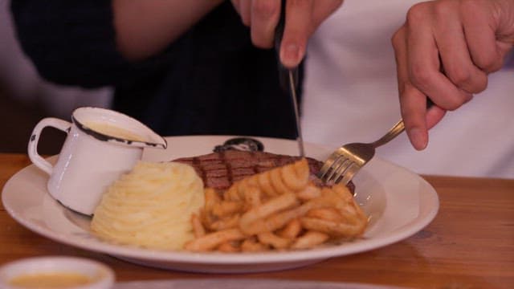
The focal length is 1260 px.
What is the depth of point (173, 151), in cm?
94.1
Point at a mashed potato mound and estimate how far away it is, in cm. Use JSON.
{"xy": [150, 206], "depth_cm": 74.1}
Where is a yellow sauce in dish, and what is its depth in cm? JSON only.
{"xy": [113, 131], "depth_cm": 82.1}
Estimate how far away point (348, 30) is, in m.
1.167
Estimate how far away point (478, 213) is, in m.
0.870
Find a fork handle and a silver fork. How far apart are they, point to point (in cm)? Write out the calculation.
Fork handle: pixel (390, 134), depth ≈ 87.7 cm
Silver fork: pixel (353, 157), depth ≈ 87.8 cm
Gap across the image ≈ 3.0 cm
Depth gap = 87.8 − 87.7 = 0.1 cm
Straight-line distance = √(gap across the image² + depth gap²) = √(3.0² + 0.1²) = 3.0 cm
